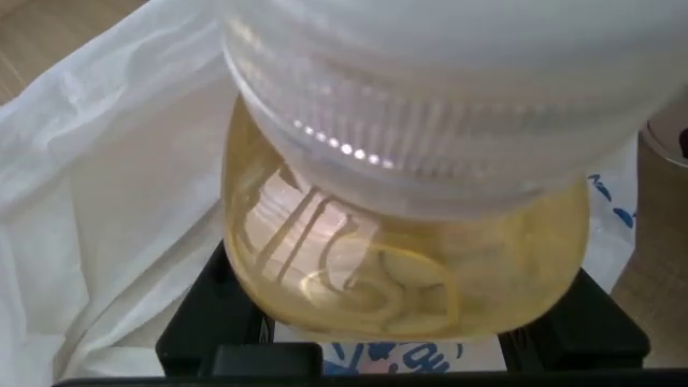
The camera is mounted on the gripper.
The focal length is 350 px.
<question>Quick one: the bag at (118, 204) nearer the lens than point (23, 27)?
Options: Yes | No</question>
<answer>Yes</answer>
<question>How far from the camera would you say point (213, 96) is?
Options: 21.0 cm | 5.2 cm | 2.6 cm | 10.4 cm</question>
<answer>21.0 cm</answer>
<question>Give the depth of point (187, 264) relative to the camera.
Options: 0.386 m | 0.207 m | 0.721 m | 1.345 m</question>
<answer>0.207 m</answer>
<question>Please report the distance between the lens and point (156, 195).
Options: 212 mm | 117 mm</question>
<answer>212 mm</answer>
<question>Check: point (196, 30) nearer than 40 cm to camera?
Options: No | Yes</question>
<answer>Yes</answer>
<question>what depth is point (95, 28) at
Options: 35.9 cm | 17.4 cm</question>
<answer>35.9 cm</answer>
